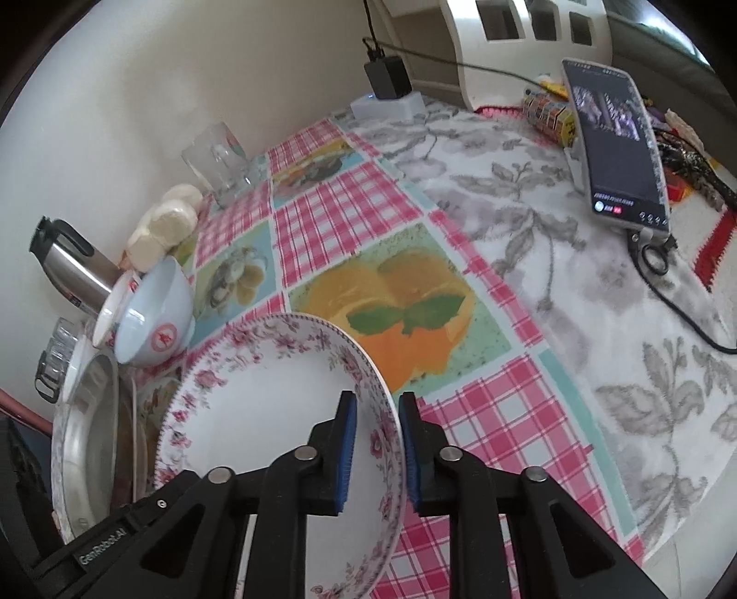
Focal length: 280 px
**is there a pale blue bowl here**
Yes.

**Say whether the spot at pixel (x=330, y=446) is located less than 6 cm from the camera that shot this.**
No.

